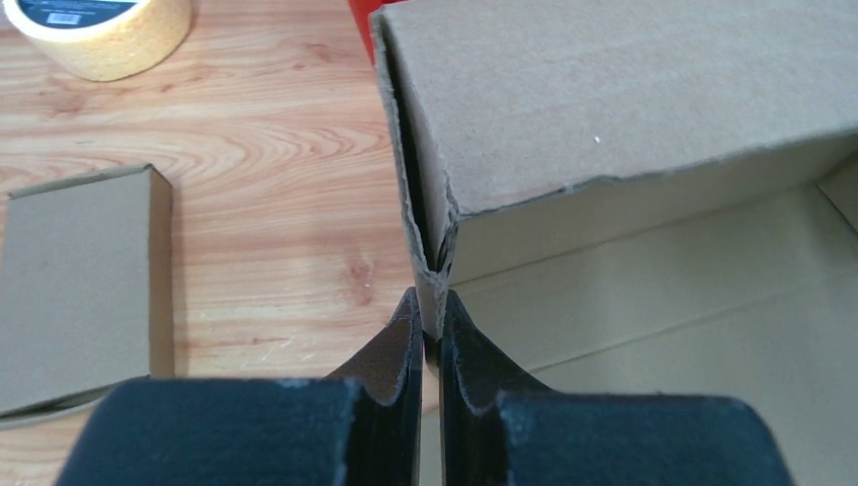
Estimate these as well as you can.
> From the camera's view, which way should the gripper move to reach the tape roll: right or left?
left
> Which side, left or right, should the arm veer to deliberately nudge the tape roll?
left
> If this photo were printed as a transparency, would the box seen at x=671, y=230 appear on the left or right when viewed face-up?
right
